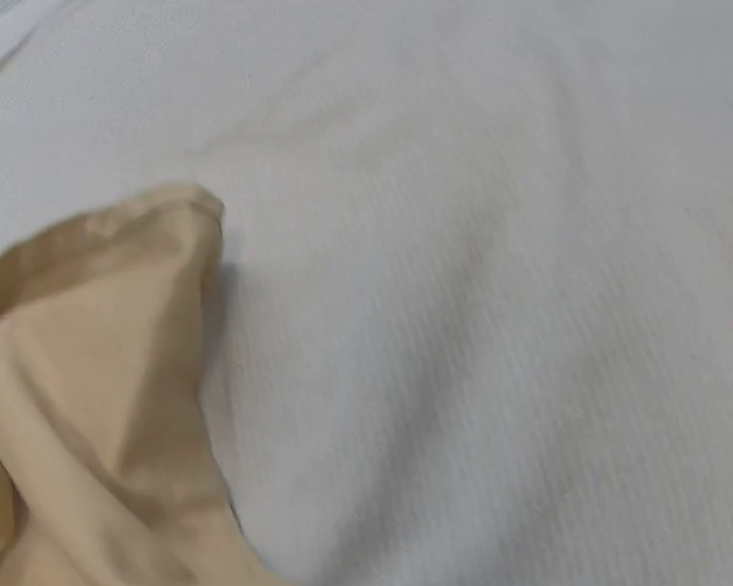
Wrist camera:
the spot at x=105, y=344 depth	4.9 in
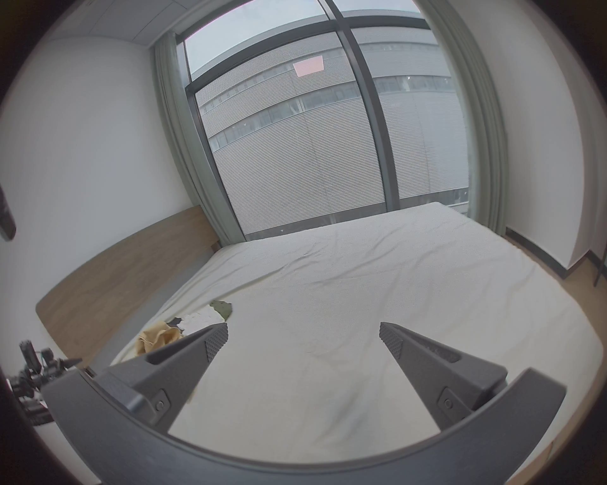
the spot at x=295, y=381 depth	13.1 in
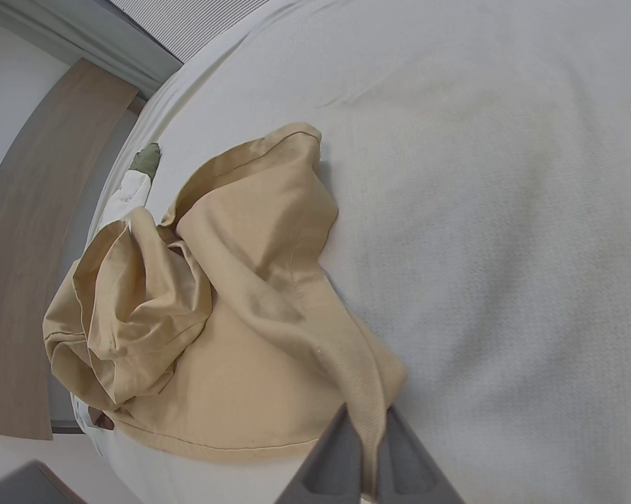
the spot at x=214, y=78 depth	17.4 in
